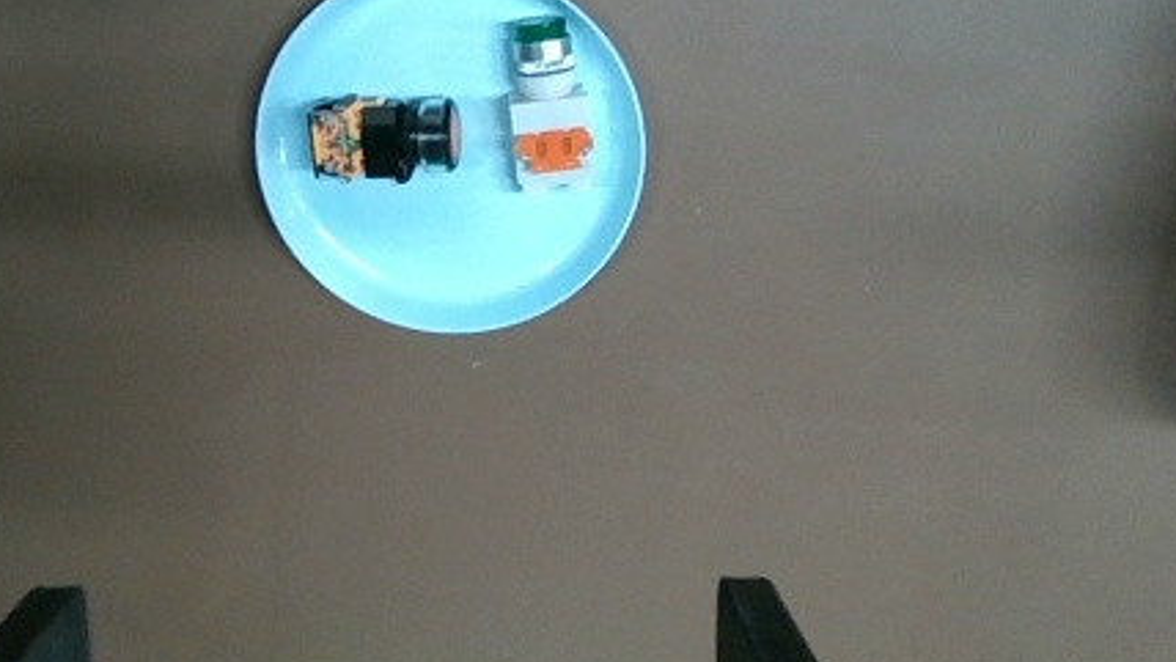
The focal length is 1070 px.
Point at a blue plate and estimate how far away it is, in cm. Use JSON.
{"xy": [446, 254], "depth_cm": 53.4}
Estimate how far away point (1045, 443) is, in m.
0.562
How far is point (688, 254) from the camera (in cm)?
53.3
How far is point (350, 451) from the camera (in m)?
0.579
